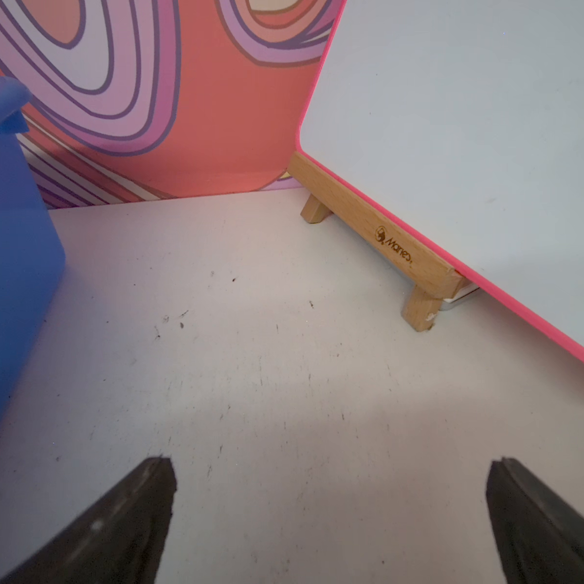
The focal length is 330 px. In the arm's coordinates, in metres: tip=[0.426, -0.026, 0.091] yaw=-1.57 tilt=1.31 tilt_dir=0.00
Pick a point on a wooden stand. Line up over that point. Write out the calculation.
Wooden stand: pixel (371, 232)
Going straight down, the gripper lands at: (335, 553)
Error right in the picture ≈ 0.024 m
Error up in the picture ≈ 0.174 m
Picture right, in the arm's axes = (cos(yaw), sin(yaw)) = (cos(-1.57), sin(-1.57)) = (0.001, -1.000)
Picture up, in the arm's axes = (-sin(yaw), cos(yaw)) = (1.000, 0.001)
Move = error right × picture right + error up × picture up = 0.024 × (0.001, -1.000) + 0.174 × (1.000, 0.001) = (0.174, -0.024) m
Goal = tip + move = (0.426, -0.026) + (0.174, -0.024) = (0.600, -0.050) m
Length of the move = √(0.174² + (-0.024)²) = 0.176 m
Lined up already (within 0.02 m)? 0.176 ≥ 0.02, so no
